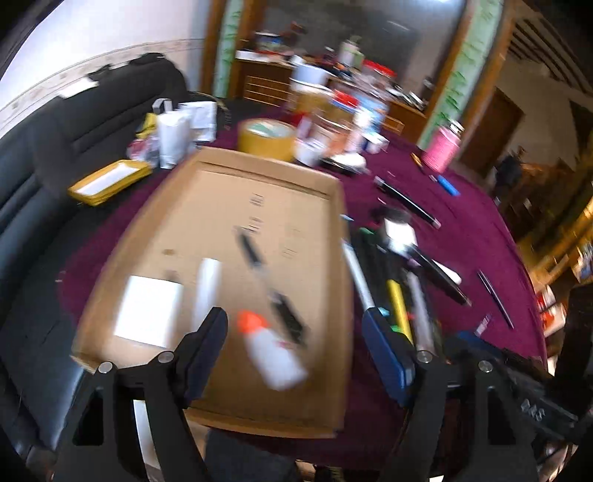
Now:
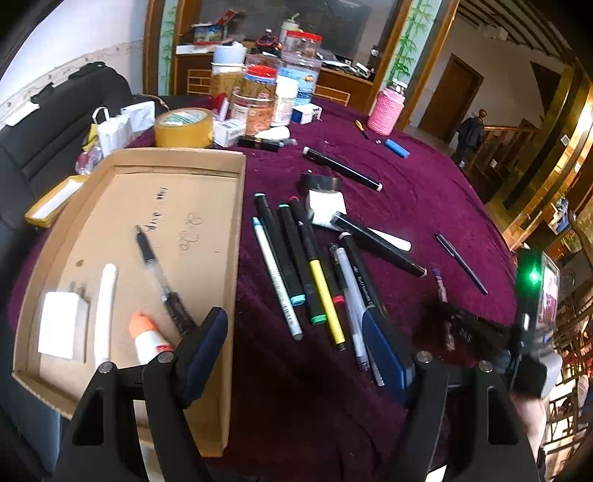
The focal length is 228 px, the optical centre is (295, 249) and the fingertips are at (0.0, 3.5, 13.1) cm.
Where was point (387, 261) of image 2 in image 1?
[440, 288]
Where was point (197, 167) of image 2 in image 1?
[290, 182]
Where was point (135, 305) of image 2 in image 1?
[241, 303]
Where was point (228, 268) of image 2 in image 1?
[332, 281]
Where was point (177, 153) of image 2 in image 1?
[272, 164]
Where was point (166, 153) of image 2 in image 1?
[260, 161]
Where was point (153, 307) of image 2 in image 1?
[261, 308]
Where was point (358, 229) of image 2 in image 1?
[426, 260]
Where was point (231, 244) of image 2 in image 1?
[334, 260]
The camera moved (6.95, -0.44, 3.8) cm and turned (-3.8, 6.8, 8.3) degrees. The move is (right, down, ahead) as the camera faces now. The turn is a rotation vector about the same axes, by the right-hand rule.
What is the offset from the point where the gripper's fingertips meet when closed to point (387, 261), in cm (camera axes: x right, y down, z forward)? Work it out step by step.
Match in image 1: (440, 288)
Lens distortion: too large to triangulate
Depth by eye ≈ 27.2 cm
Right of the camera ≈ 11.7 cm
Down from the camera ≈ 1.5 cm
From the fingertips = (right, down, depth) − fingertips = (11.7, 1.5, 27.2) − (0.0, 3.5, 13.1) = (11.7, -2.0, 14.1) cm
Between the fingers? no
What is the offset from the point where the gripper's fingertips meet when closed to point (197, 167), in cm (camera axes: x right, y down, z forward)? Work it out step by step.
Match in image 1: (290, 182)
Lens distortion: too large to triangulate
Depth by eye ≈ 26.6 cm
Right of the camera ≈ -12.8 cm
Down from the camera ≈ -10.7 cm
From the fingertips = (right, down, depth) − fingertips = (-12.8, -10.7, 26.6) − (0.0, 3.5, 13.1) = (-12.8, -14.2, 13.5) cm
Between the fingers? no
